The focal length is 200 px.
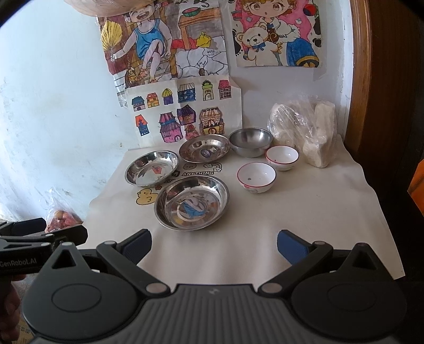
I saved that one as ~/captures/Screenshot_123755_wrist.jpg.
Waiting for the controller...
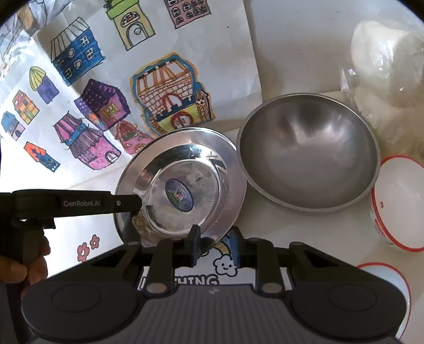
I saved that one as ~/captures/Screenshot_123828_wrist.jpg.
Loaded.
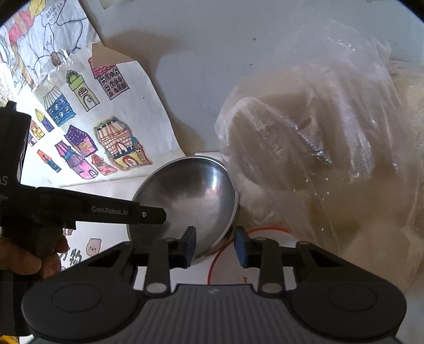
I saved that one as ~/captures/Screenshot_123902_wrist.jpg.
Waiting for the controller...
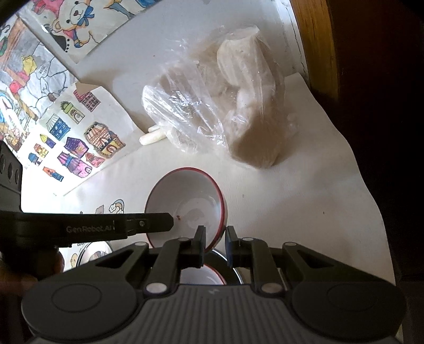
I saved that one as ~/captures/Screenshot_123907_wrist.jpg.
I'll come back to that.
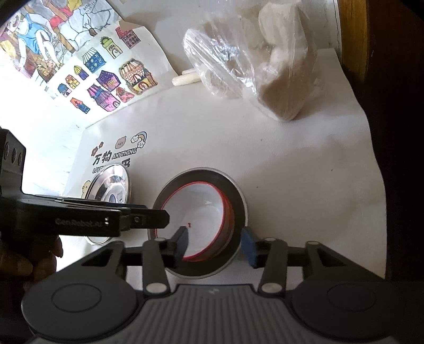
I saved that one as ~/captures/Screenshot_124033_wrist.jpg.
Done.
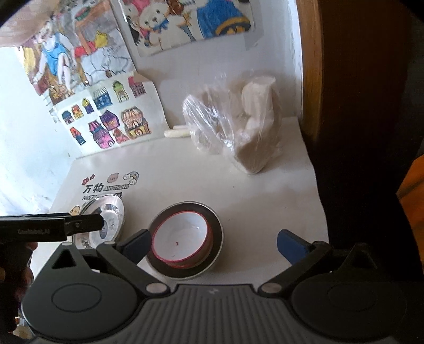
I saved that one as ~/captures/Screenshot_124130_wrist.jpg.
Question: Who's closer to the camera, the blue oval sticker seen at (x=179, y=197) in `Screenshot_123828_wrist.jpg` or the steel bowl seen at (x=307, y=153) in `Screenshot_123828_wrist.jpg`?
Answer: steel bowl

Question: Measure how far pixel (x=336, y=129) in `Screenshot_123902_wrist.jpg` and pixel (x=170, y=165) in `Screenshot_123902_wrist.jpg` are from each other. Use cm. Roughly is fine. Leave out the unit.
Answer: 17

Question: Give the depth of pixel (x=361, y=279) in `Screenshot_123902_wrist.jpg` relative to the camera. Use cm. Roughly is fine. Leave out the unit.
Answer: 5

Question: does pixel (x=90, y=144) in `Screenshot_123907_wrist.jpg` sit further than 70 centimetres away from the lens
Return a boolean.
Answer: false

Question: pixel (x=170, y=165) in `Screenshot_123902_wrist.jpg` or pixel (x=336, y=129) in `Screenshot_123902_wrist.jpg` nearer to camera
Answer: pixel (x=336, y=129) in `Screenshot_123902_wrist.jpg`

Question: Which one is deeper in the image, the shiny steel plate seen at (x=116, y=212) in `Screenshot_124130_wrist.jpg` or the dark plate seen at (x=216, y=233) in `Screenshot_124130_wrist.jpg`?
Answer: shiny steel plate

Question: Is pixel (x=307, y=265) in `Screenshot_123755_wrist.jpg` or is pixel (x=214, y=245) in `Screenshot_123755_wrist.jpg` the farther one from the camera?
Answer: pixel (x=214, y=245) in `Screenshot_123755_wrist.jpg`

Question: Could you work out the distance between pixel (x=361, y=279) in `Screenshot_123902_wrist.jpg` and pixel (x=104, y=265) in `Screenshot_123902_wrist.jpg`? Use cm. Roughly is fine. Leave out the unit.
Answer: 10

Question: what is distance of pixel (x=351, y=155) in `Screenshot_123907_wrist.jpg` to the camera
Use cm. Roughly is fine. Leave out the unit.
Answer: 21

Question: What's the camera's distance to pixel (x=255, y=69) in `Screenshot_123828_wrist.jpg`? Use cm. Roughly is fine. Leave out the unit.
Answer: 18

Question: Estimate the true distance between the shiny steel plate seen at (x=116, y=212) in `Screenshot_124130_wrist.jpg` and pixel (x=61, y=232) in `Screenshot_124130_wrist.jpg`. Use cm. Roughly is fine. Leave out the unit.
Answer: 25

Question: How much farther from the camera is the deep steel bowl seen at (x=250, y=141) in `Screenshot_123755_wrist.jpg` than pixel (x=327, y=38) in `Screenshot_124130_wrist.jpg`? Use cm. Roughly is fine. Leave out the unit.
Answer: 38

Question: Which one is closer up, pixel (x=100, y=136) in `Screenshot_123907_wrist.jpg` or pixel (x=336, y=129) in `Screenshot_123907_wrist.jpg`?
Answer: pixel (x=336, y=129) in `Screenshot_123907_wrist.jpg`

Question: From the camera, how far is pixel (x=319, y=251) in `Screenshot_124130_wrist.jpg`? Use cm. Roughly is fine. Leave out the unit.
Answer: 8

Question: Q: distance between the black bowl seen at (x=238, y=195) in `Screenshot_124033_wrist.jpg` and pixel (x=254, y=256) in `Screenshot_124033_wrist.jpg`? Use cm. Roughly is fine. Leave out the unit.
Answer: 10

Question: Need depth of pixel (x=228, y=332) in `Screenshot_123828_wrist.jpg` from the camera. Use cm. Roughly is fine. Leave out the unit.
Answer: 4

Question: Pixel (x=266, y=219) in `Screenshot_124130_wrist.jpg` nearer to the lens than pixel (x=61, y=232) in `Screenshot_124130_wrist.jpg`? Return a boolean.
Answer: false

